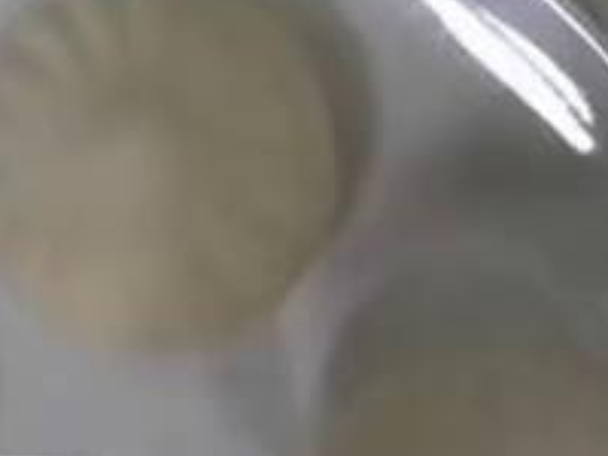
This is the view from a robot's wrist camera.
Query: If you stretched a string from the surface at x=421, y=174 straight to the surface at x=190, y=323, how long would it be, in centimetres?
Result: 6.3 centimetres
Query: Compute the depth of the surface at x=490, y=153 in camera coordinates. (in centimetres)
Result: 23.6 centimetres
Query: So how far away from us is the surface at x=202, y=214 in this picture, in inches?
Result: 8.6 inches
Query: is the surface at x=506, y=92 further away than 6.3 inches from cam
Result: Yep
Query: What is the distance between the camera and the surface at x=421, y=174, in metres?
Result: 0.236 metres
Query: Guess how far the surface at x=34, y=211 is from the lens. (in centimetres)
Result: 22.1 centimetres
